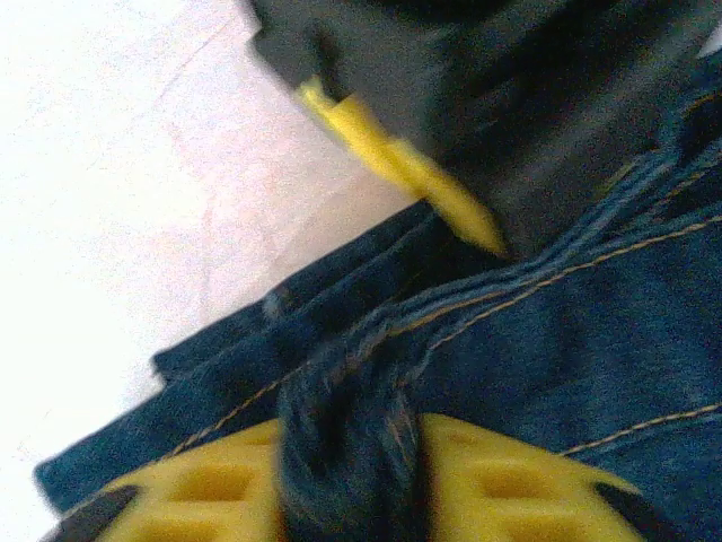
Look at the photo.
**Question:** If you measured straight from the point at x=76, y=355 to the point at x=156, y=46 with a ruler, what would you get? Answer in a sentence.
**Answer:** The estimated distance from the point at x=156, y=46 to the point at x=76, y=355 is 9.6 centimeters.

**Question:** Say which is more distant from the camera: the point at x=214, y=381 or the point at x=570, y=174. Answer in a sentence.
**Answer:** In this photo, of the point at x=214, y=381 and the point at x=570, y=174, the more distant one is the point at x=214, y=381.

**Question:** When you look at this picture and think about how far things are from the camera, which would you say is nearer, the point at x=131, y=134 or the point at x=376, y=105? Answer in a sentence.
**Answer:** In the comparison between the point at x=131, y=134 and the point at x=376, y=105, the closer to the camera is the point at x=376, y=105.

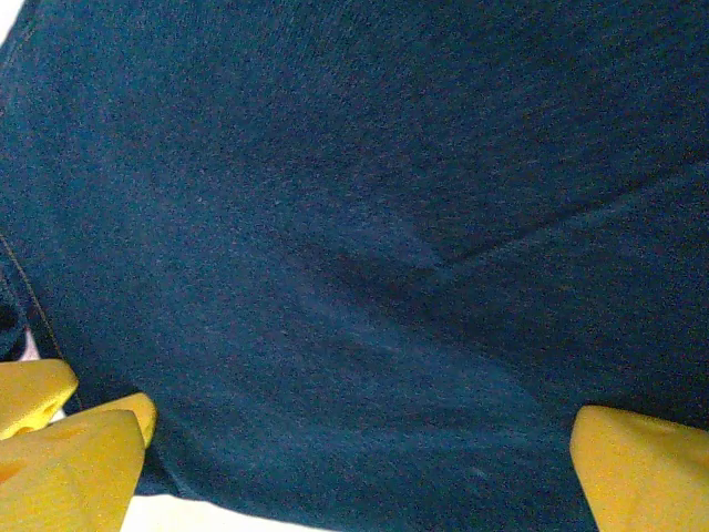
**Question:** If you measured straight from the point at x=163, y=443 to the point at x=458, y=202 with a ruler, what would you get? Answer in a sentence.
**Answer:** The estimated distance from the point at x=458, y=202 to the point at x=163, y=443 is 24.9 centimeters.

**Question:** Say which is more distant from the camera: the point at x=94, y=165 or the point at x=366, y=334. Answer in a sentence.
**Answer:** In this photo, of the point at x=94, y=165 and the point at x=366, y=334, the more distant one is the point at x=94, y=165.

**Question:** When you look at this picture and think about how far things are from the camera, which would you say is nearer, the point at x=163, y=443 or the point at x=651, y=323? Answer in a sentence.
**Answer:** In the comparison between the point at x=163, y=443 and the point at x=651, y=323, the closer to the camera is the point at x=651, y=323.

